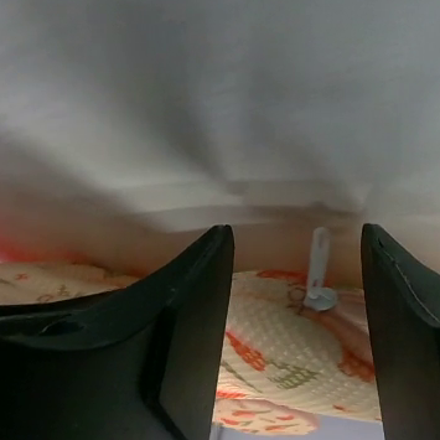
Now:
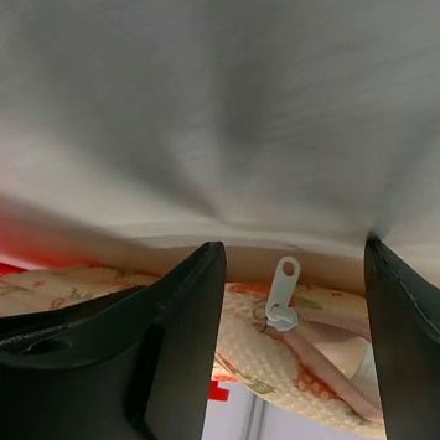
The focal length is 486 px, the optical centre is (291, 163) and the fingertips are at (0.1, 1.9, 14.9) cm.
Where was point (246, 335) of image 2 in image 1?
[281, 318]
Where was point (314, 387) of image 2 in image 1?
[362, 371]
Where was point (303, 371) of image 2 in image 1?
[347, 354]
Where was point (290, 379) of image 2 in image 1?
[334, 364]
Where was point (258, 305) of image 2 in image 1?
[293, 287]
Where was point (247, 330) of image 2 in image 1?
[282, 313]
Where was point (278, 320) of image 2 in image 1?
[317, 297]
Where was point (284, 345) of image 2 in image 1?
[324, 327]
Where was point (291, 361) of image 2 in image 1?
[334, 344]
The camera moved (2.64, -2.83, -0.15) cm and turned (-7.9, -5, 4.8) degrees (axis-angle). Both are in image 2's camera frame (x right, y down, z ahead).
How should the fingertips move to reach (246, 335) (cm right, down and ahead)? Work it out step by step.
In image 1: (281, 318)
Lens distortion: small
Corrected for the turn = (281, 318) rotated by (7.9, 5, -4.8) degrees = (333, 246)
Shift in y = 246 − 335 = -89 px
Pixels from centre = 246 − 163 = 83 px
Depth = (focal length × move down − pixels from centre × move ahead) / shift = (486 × (-2.83) − 83 × (-0.15)) / (-89) = (-1375.38 − (-12.45)) / (-89) = -1362.93 / (-89) = 15.3 cm
Right of the camera = (x − centre x) × depth / focal length = (246 − 291) × 15.3 / 486 = -1.4 cm
Down from the camera = (y − centre y) × depth / focal length = (335 − 163) × 15.3 / 486 = 5.4 cm
Offset = (right, down, depth) − fingertips = (-1.4, 5.4, 15.3) − (0.1, 1.9, 14.9) = (-1.5, 3.5, 0.4) cm
If I closed now, would that point be between the fingertips? no
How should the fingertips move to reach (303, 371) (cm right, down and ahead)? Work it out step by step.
In image 1: (347, 354)
Lens distortion: small
Corrected for the turn = (347, 354) rotated by (7.9, 5, -4.8) degrees = (400, 276)
Shift in x = 400 − 303 = 97 px
Pixels from centre = 400 − 291 = 109 px
Depth = (focal length × move right − pixels from centre × move ahead) / shift = (486 × 2.64 − 109 × (-0.15)) / 97 = (1283.04 − (-16.35)) / 97 = 1299.39 / 97 = 13.4 cm
Right of the camera = (x − centre x) × depth / focal length = (303 − 291) × 13.4 / 486 = 0.3 cm
Down from the camera = (y − centre y) × depth / focal length = (371 − 163) × 13.4 / 486 = 5.7 cm
Offset = (right, down, depth) − fingertips = (0.3, 5.7, 13.4) − (0.1, 1.9, 14.9) = (0.2, 3.8, -1.5) cm
If I closed now, would that point be between the fingertips? maybe
